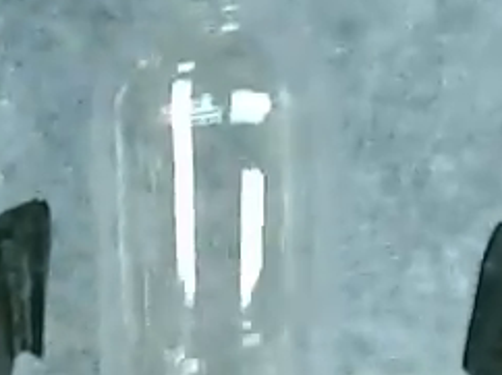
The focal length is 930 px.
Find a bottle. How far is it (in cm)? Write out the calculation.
Position in the image: (204, 251)
Edges: (98, 243), (303, 236)
Size in the image = √((303 - 98)² + (243 - 236)²) = 205 px
True size ≈ 4.0 cm
Depth = focal length · true size / size in the image = 930 · 4.0 / 205 = 18.1 cm
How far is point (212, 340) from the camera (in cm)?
18.3
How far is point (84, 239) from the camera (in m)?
0.178
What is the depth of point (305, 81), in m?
0.172
